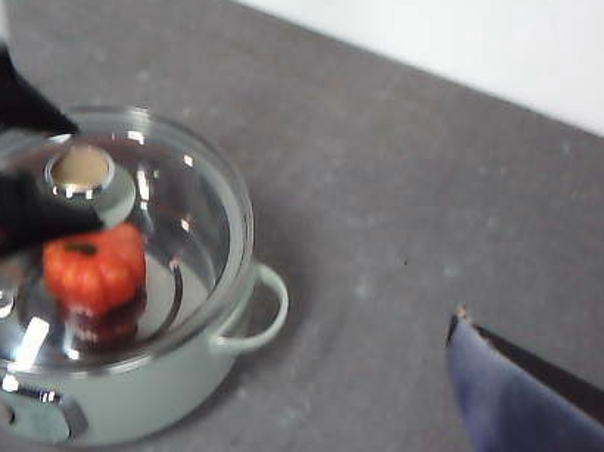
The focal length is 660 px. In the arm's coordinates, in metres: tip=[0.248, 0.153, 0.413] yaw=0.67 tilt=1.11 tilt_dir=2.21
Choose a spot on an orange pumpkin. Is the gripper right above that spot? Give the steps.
Orange pumpkin: pixel (95, 268)
Where the gripper would land: below the picture
Gap right in the picture ≈ -0.066 m
Gap up in the picture ≈ 0.223 m
Picture right, in the arm's axes = (cos(yaw), sin(yaw)) = (cos(0.67), sin(0.67)) = (0.784, 0.621)
Picture up, in the arm's axes = (-sin(yaw), cos(yaw)) = (-0.621, 0.784)
Move = gap right × picture right + gap up × picture up = -0.066 × (0.784, 0.621) + 0.223 × (-0.621, 0.784) = (-0.190, 0.134) m
Goal = tip + move = (0.248, 0.153) + (-0.190, 0.134) = (0.058, 0.287) m
Length of the move = √((-0.190)² + 0.134²) = 0.232 m
Lined up (within 0.02 m)? 0.232 ≥ 0.02, so no
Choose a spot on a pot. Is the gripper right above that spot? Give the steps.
Pot: pixel (133, 398)
Where the gripper would land: below the picture
Gap right in the picture ≈ -0.028 m
Gap up in the picture ≈ 0.128 m
Picture right, in the arm's axes = (cos(yaw), sin(yaw)) = (cos(0.67), sin(0.67)) = (0.784, 0.621)
Picture up, in the arm's axes = (-sin(yaw), cos(yaw)) = (-0.621, 0.784)
Move = gap right × picture right + gap up × picture up = -0.028 × (0.784, 0.621) + 0.128 × (-0.621, 0.784) = (-0.101, 0.083) m
Goal = tip + move = (0.248, 0.153) + (-0.101, 0.083) = (0.147, 0.236) m
Length of the move = √((-0.101)² + 0.083²) = 0.131 m
Lined up (within 0.02 m)? 0.131 ≥ 0.02, so no
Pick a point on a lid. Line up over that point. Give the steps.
Lid: pixel (184, 199)
Where the gripper would land: below the picture
Gap right in the picture ≈ -0.003 m
Gap up in the picture ≈ 0.306 m
Picture right, in the arm's axes = (cos(yaw), sin(yaw)) = (cos(0.67), sin(0.67)) = (0.784, 0.621)
Picture up, in the arm's axes = (-sin(yaw), cos(yaw)) = (-0.621, 0.784)
Move = gap right × picture right + gap up × picture up = -0.003 × (0.784, 0.621) + 0.306 × (-0.621, 0.784) = (-0.192, 0.238) m
Goal = tip + move = (0.248, 0.153) + (-0.192, 0.238) = (0.056, 0.391) m
Length of the move = √((-0.192)² + 0.238²) = 0.306 m
Lined up before moving (within 0.02 m)? 0.306 ≥ 0.02, so no
